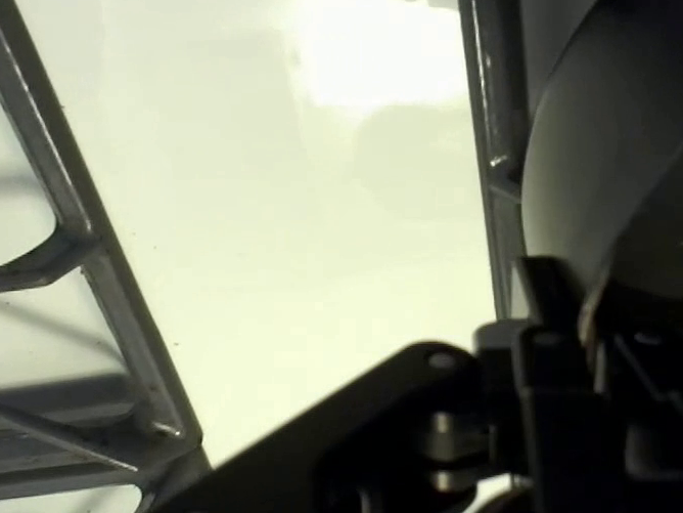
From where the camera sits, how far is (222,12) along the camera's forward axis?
9.44 inches

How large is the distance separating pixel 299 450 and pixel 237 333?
0.721 ft

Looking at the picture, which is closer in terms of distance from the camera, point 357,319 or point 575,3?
point 575,3

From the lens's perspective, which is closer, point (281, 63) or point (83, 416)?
point (281, 63)

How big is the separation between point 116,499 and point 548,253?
319mm

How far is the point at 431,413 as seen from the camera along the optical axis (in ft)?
0.37

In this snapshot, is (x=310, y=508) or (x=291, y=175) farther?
(x=291, y=175)

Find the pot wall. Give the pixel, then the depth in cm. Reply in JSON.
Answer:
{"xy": [616, 110], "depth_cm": 12.9}

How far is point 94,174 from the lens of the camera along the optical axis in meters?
0.28

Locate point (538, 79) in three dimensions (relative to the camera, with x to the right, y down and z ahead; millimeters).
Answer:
(66, -59, 244)

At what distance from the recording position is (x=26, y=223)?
0.30 metres

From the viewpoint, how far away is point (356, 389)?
0.378 feet

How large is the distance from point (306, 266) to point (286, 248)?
0.43 inches

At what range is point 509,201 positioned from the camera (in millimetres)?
271

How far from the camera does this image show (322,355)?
0.32 m

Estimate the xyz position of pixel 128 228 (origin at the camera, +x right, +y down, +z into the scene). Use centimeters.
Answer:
(-7.9, -1.1, 29.2)

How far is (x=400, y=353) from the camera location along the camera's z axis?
124mm
